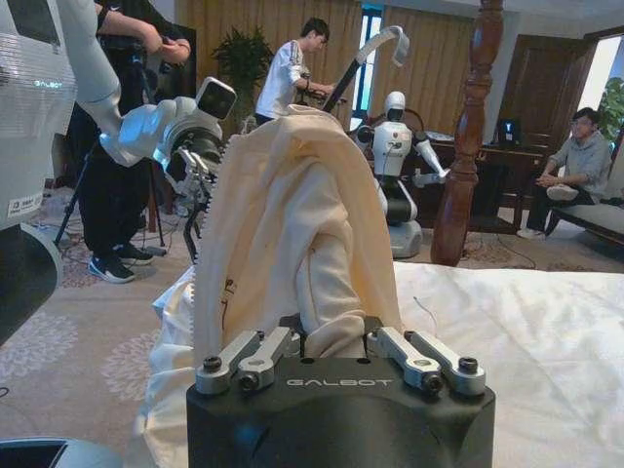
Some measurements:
Can you tell how far point x=233, y=16 is from the camera in m?
Answer:
Roughly 4.55 m.
What's the distance to point x=541, y=111 from the camera position in m?
Answer:
Approximately 4.57 m.
Say how far point x=55, y=59 is from point x=577, y=253. In m, please.
Answer:
Straight line: 3.97 m.
